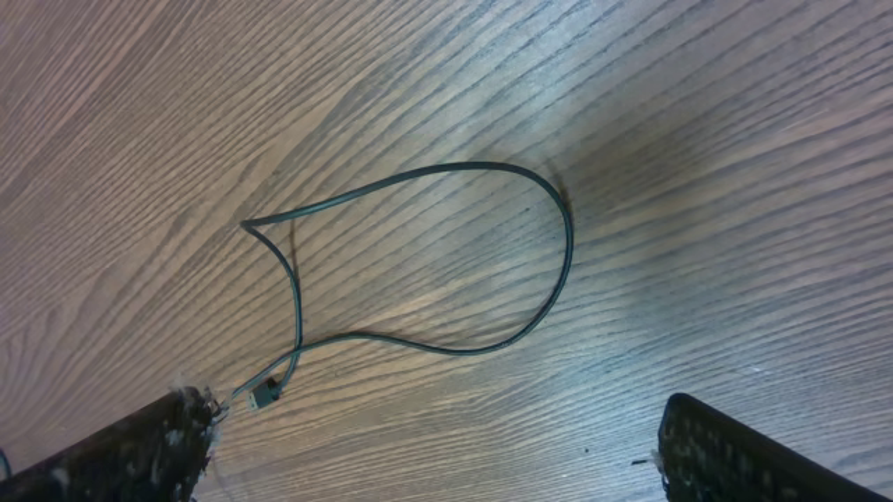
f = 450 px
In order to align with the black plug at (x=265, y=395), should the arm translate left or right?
left
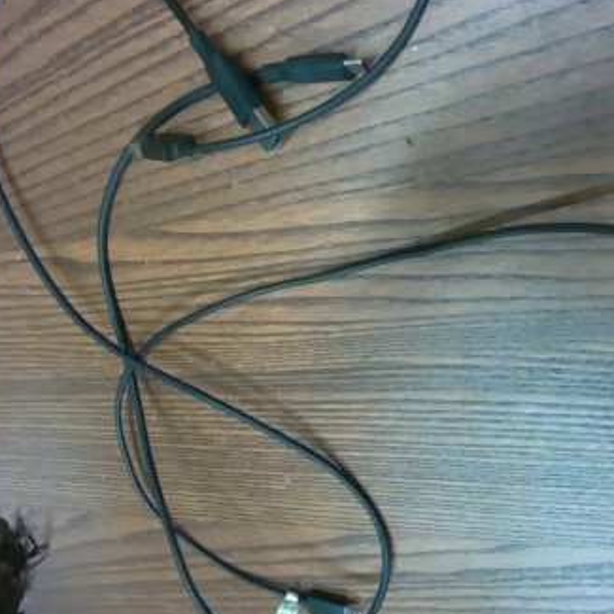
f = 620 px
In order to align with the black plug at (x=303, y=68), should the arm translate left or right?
left
